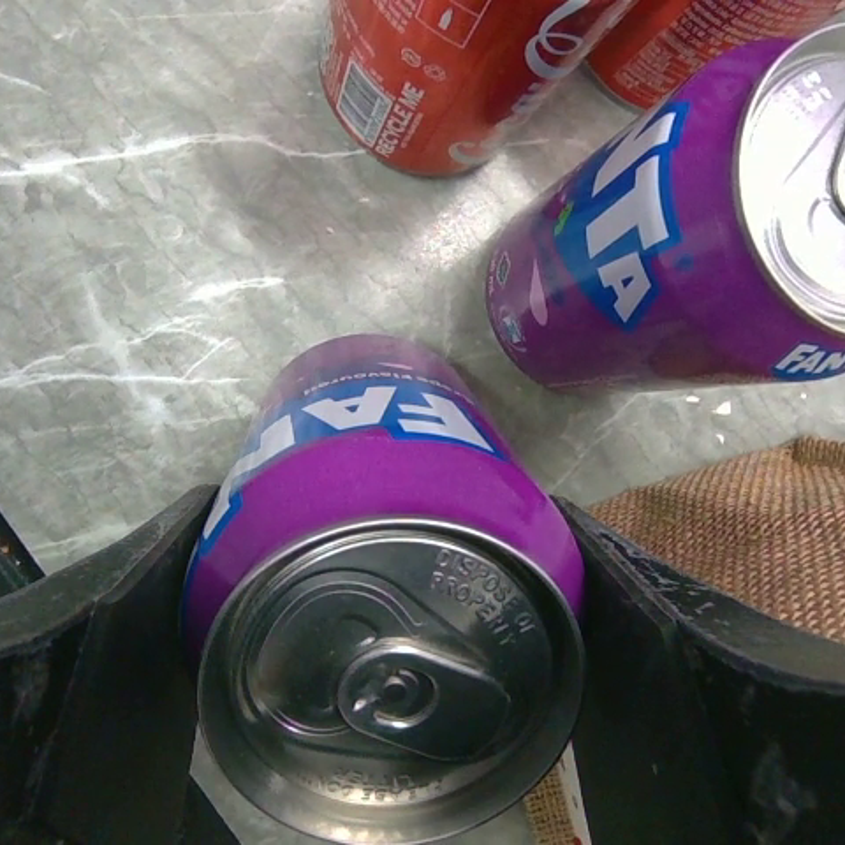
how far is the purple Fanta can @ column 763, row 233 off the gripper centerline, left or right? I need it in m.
right by 0.059 m
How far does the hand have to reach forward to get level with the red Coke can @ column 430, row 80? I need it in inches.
about 3.1 in
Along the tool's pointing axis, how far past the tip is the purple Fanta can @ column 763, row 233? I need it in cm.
about 1.6 cm
